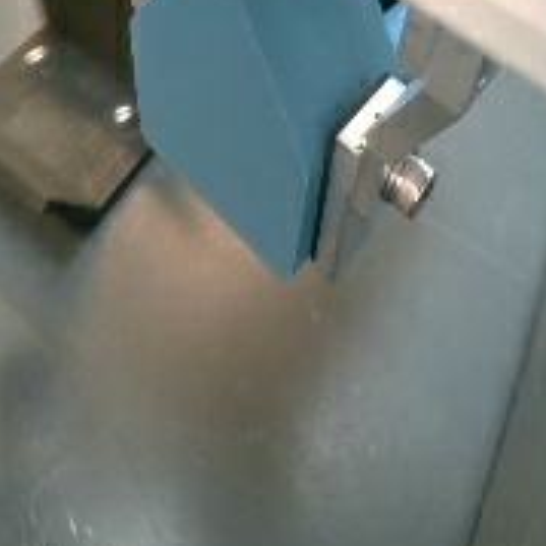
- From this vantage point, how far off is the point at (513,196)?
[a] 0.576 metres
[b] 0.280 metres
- b
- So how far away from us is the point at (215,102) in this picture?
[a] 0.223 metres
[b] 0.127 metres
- b
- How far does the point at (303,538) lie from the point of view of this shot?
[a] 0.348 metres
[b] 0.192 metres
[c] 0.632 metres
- b
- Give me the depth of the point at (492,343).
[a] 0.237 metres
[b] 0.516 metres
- a
